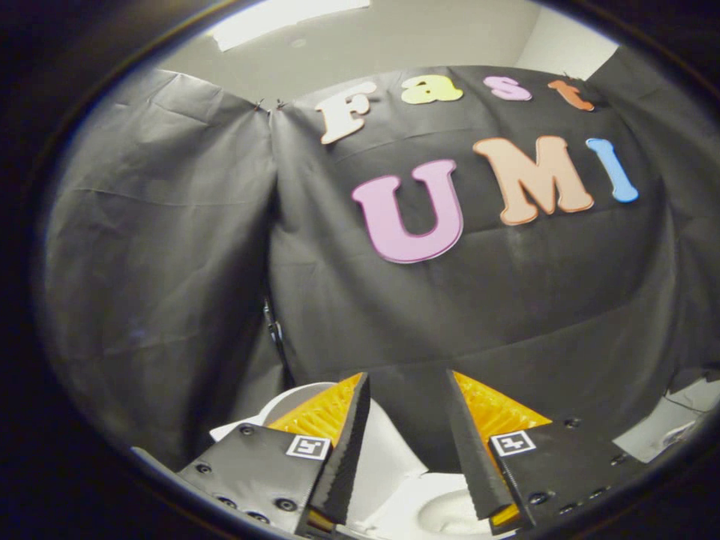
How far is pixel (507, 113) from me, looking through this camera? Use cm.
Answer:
55 cm.
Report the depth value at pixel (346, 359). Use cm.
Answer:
67 cm.
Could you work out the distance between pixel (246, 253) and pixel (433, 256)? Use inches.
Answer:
21 in.
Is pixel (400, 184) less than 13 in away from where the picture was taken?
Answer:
No.
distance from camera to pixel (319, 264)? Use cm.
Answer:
73 cm.
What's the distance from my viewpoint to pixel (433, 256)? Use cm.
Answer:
62 cm.
